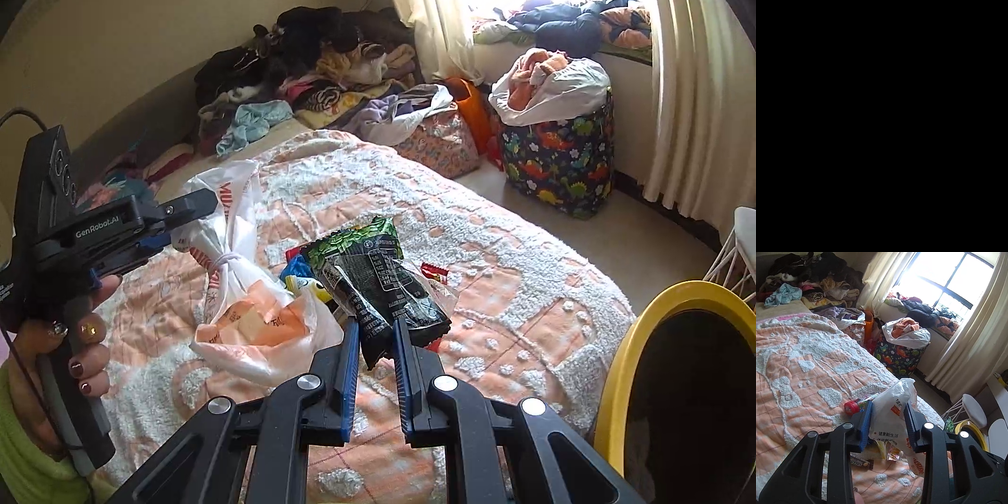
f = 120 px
extra depth of pixel x=982, y=350 over the white stool at x=974, y=411 (centimeters) ... 26.3
distance from camera to the chocolate bar at x=861, y=461 (centimeters) ... 17.2
d(the orange-and-white blanket at x=790, y=368, the knotted white plastic bag at x=897, y=393) (centimeters) ... 29.7
